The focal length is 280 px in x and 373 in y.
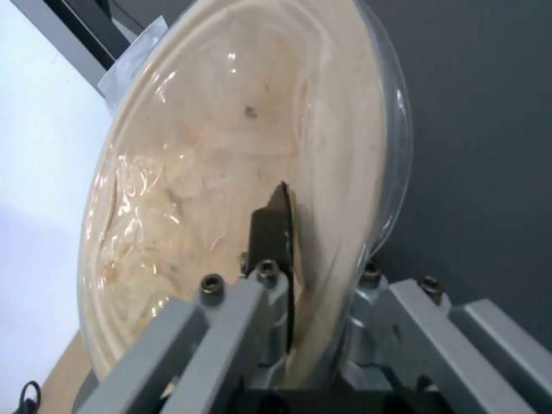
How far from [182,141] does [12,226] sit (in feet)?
1.64

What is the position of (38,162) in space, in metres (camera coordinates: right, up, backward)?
(-0.411, 0.063, -0.475)

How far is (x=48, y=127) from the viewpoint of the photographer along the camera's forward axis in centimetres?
47.5

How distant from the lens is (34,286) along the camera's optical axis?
19.51 inches

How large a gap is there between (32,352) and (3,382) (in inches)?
2.19

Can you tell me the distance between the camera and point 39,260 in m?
0.49

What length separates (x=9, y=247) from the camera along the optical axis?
1.556 feet

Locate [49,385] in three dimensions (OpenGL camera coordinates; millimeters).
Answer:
(-400, -232, -485)

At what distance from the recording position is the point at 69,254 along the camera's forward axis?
51.2 cm

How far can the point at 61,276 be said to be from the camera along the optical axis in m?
0.51

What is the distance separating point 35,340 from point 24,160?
0.25 m

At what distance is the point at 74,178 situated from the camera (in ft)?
1.64

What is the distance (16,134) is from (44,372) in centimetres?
33.3

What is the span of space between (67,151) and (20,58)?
0.12 meters

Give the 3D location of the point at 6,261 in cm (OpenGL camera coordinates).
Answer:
(-46.7, -6.7, -47.5)

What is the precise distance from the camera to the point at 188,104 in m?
0.17

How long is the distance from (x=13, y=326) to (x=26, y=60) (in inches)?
13.80

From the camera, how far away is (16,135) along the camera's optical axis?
45.9cm
